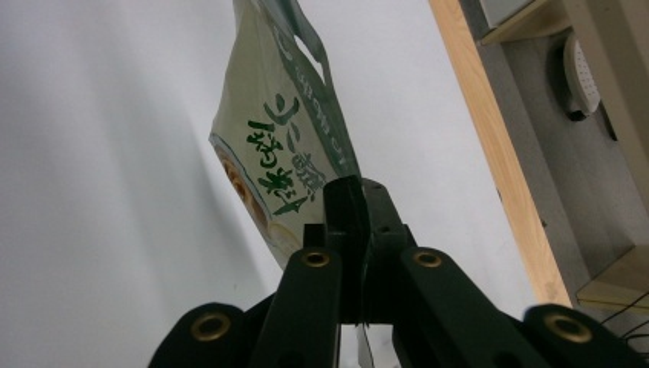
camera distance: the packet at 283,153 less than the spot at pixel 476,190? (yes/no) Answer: Yes
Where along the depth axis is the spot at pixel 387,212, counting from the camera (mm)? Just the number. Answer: 86
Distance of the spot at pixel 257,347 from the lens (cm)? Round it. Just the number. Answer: 5
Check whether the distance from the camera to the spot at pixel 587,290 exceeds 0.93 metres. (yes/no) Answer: Yes
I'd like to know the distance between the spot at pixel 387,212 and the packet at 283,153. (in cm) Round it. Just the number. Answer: 6
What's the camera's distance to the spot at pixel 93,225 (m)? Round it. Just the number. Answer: 0.23
